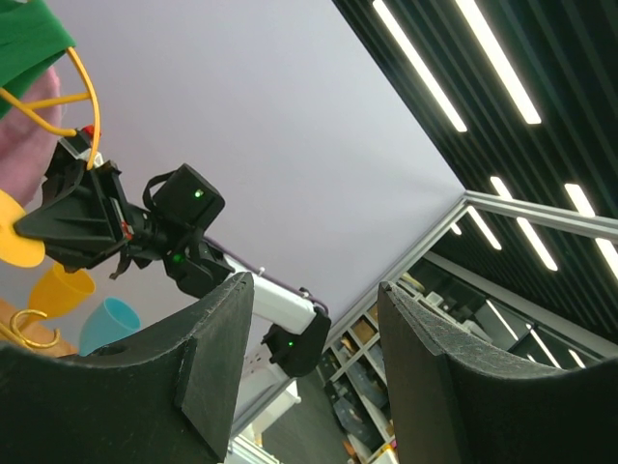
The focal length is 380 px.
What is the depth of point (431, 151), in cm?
96.8
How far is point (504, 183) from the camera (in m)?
3.198
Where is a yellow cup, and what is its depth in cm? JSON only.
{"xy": [59, 292], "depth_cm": 66.5}
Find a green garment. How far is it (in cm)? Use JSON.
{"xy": [35, 39], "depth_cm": 32.7}
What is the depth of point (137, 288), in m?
0.862
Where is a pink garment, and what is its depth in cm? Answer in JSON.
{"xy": [26, 145], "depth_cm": 37.3}
